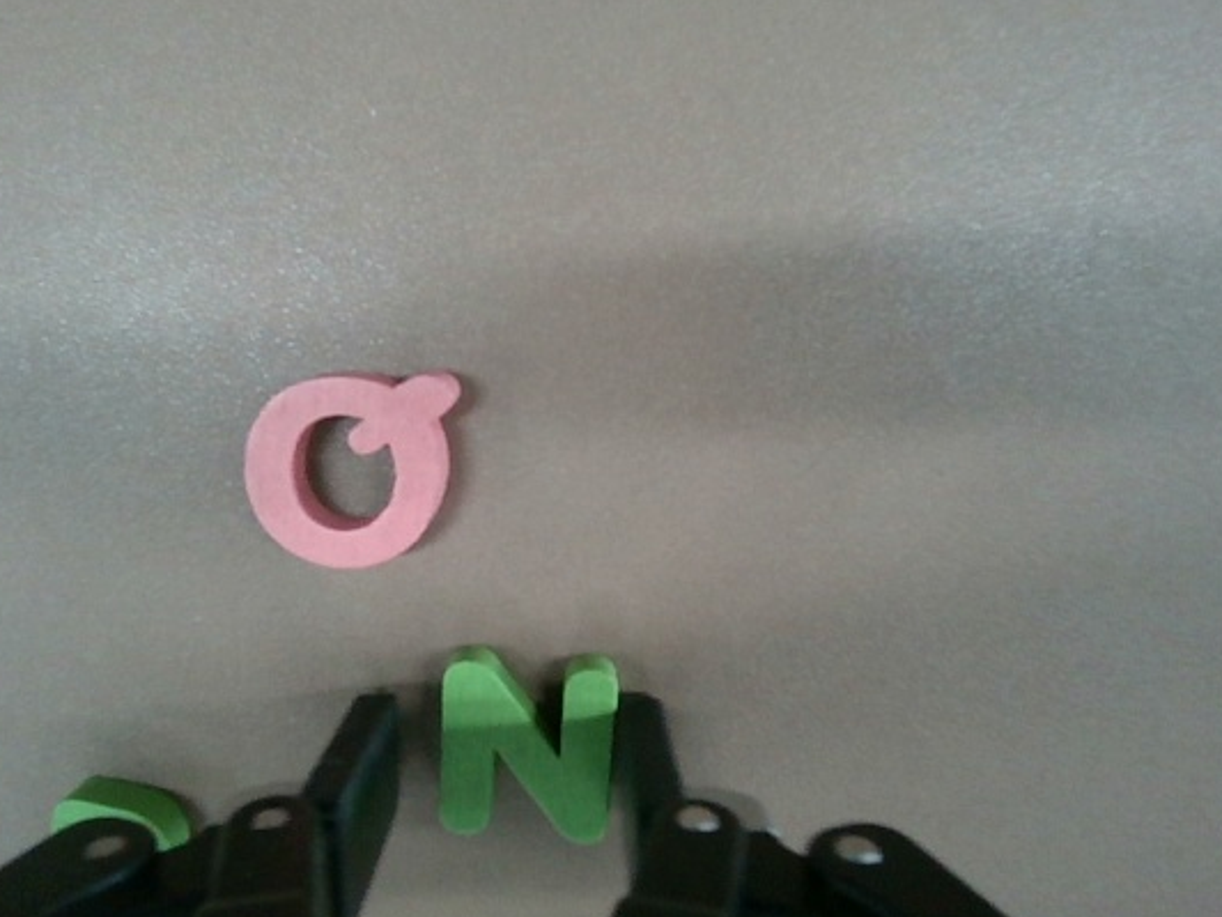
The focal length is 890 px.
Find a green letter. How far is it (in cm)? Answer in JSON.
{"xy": [490, 718], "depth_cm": 14.9}
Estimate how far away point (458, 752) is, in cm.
15.1
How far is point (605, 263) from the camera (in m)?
0.145
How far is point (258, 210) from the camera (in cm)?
14.8
